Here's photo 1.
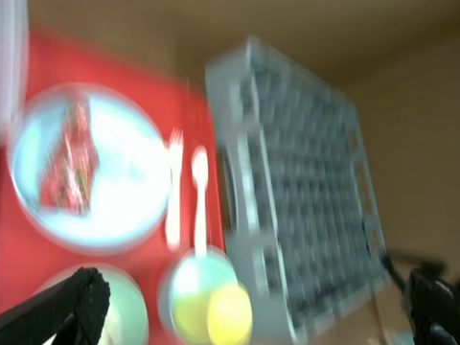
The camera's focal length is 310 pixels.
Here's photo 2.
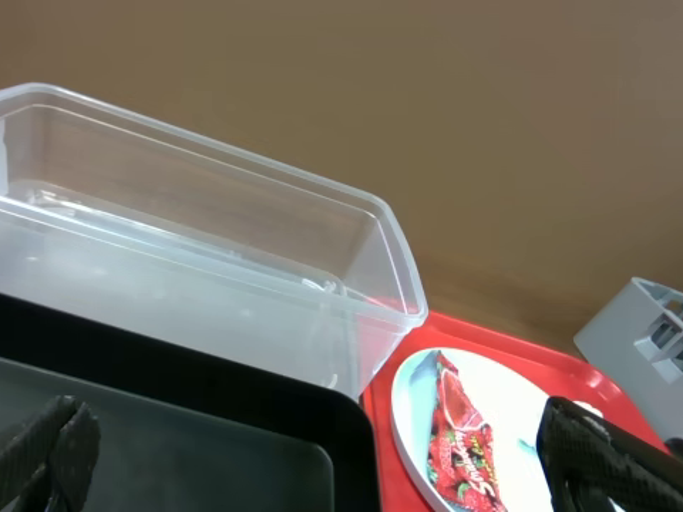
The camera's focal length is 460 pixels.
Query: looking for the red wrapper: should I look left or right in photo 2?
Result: Right.
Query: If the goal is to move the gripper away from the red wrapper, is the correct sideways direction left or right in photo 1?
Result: Right.
